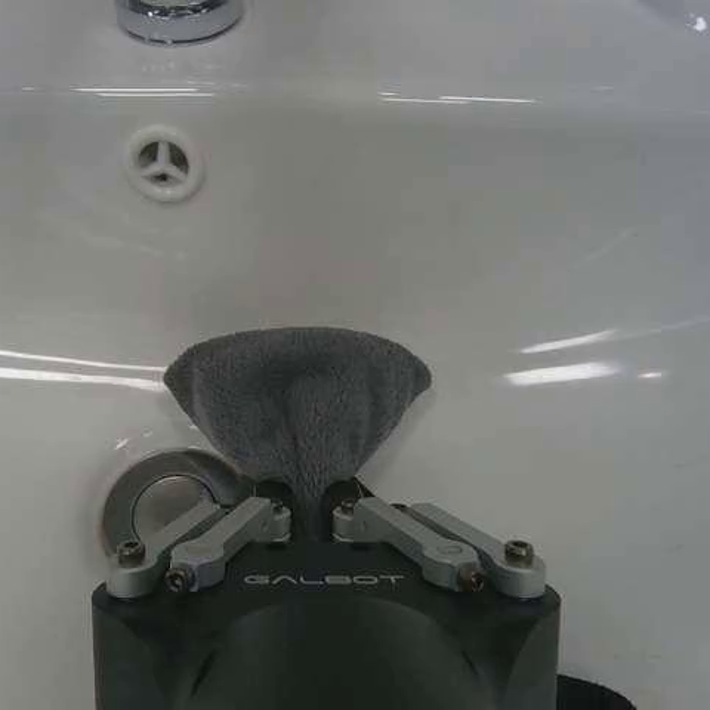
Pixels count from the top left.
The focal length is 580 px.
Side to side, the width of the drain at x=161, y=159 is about 26 millimetres.
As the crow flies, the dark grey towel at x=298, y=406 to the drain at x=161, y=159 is 97 millimetres.
